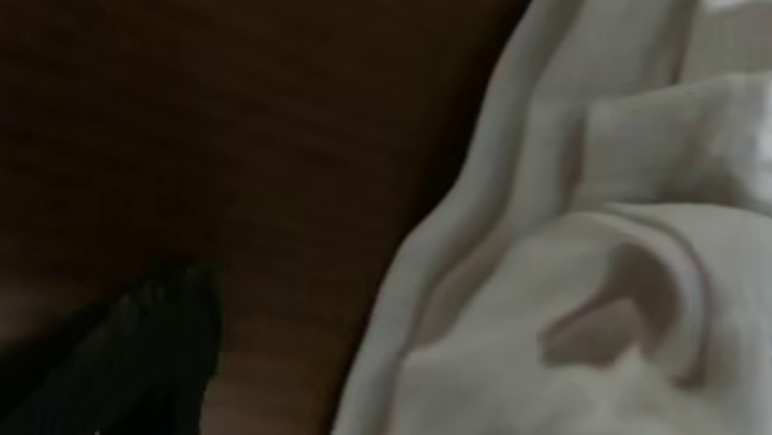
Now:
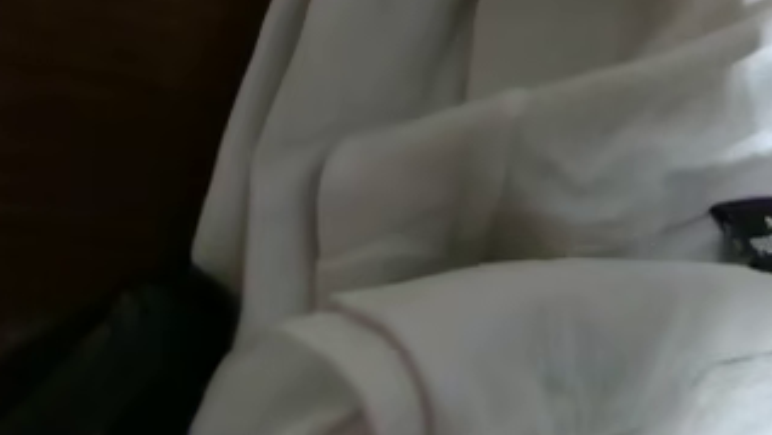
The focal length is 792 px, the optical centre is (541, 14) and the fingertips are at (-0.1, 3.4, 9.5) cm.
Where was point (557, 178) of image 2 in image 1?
[754, 151]
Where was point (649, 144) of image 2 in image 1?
out of view
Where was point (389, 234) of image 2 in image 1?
[634, 175]
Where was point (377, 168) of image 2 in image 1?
[632, 118]
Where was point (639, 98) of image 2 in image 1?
out of view
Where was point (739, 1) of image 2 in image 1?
out of view
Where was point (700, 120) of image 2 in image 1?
out of view
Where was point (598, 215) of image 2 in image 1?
out of view
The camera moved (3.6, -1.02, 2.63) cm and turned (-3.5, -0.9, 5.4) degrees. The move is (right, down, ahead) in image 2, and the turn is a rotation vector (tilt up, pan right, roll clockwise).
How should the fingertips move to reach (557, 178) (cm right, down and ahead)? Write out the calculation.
Same point in image 1: (754, 151)
Lens distortion: small
With the camera's turn undone = (754, 151) rotated by (3.5, 0.9, -5.4) degrees = (775, 81)
Disparity in x = 775 - 557 = 218 px
Pixels from centre = 775 - 541 = 234 px
Depth = (focal length * move right - pixels from centre * move ahead) / disparity = (792 * 3.6 - 234 * 2.63) / 218 = (2851.2 - 615.42) / 218 = 2235.78 / 218 = 10.3 cm
Right of the camera = (x - centre x) * depth / focal length = (557 - 541) * 10.3 / 792 = 0.2 cm
Down from the camera = (y - centre y) * depth / focal length = (178 - 14) * 10.3 / 792 = 2.1 cm
Offset = (right, down, depth) - fingertips = (0.2, 2.1, 10.3) - (-0.1, 3.4, 9.5) = (0.3, -1.3, 0.8) cm
Between the fingers? maybe
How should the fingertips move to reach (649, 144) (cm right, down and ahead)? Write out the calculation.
Same point in image 1: out of view, so can't triangulate
Depth ≈ 12.0 cm
Right of the camera = (x - centre x) * depth / focal length = (649 - 541) * 12.0 / 792 = 1.6 cm
Down from the camera = (y - centre y) * depth / focal length = (144 - 14) * 12.0 / 792 = 2.0 cm
Offset = (right, down, depth) - fingertips = (1.6, 2.0, 12.0) - (-0.1, 3.4, 9.5) = (1.7, -1.4, 2.5) cm
Between the fingers? no
